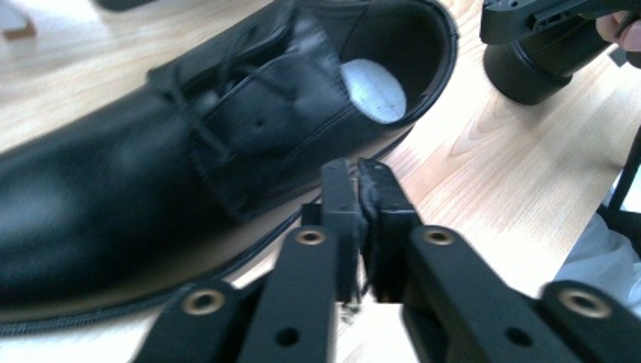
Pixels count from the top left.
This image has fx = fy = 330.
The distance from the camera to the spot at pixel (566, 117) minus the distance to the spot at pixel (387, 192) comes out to 10.1 in.
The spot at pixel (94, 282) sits 5.7 in from the camera.
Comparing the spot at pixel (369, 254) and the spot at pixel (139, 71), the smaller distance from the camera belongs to the spot at pixel (369, 254).
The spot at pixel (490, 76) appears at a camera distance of 12.6 in.
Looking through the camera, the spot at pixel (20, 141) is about 7.1 in away.
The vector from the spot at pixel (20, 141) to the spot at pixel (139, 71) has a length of 3.0 in.
